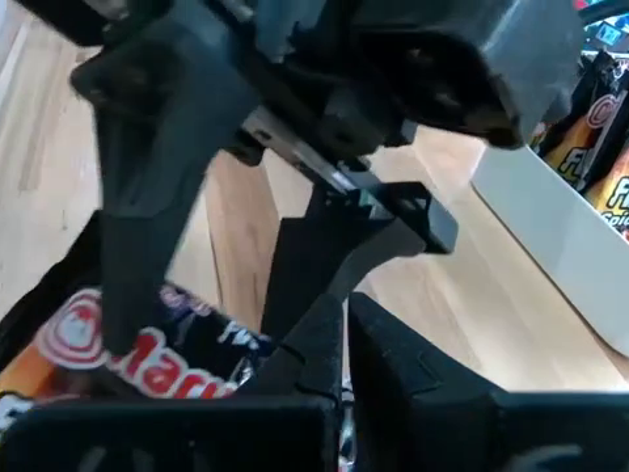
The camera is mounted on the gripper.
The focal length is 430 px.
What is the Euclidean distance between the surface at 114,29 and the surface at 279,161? 20.9 centimeters
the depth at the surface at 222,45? 10.2 centimeters
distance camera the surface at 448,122 13.6 centimeters
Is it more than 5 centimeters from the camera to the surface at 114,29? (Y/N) Y
